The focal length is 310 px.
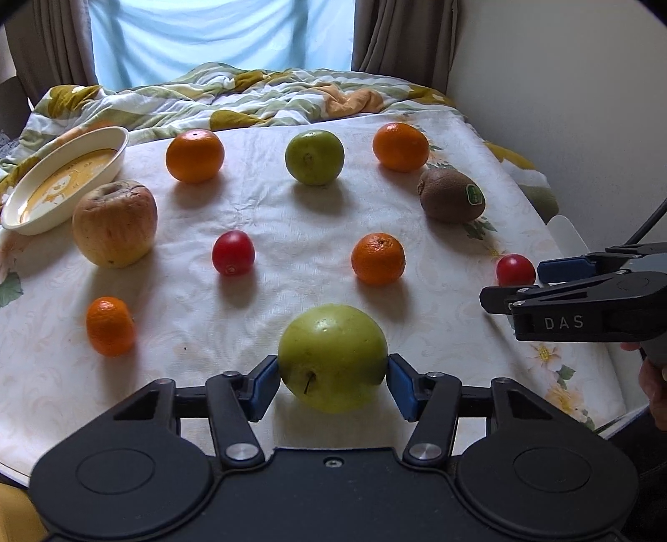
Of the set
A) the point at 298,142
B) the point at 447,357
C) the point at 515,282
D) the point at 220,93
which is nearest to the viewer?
the point at 447,357

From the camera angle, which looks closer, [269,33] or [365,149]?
[365,149]

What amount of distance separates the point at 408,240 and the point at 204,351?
16.8cm

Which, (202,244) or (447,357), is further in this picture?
(202,244)

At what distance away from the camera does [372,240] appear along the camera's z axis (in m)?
0.20

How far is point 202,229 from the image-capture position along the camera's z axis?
8.98 inches

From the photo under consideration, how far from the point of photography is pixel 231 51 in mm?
1076

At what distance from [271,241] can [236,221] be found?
3.8cm

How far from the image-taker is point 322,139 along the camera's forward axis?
0.784 ft

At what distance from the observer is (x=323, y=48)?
115.3cm

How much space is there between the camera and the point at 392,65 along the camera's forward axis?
1.11 m

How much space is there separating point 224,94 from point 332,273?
1.02m

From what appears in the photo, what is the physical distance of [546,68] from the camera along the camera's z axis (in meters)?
0.55

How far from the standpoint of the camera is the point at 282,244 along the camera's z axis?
0.22 m

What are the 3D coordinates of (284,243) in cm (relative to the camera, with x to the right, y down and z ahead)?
(-3.6, -3.6, 22.4)

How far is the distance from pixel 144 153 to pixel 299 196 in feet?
0.74

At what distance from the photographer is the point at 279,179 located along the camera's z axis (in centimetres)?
27.0

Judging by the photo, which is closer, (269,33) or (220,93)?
(220,93)

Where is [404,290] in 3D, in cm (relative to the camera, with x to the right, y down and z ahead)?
(4.8, -0.1, 20.8)

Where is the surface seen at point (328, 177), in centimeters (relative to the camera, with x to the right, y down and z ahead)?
(-0.4, -9.8, 25.3)

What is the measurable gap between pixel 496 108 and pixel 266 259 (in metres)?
1.07

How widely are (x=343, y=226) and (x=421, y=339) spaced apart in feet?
0.35

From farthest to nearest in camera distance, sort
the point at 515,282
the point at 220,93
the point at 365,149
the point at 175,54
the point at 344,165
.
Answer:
1. the point at 175,54
2. the point at 220,93
3. the point at 365,149
4. the point at 344,165
5. the point at 515,282
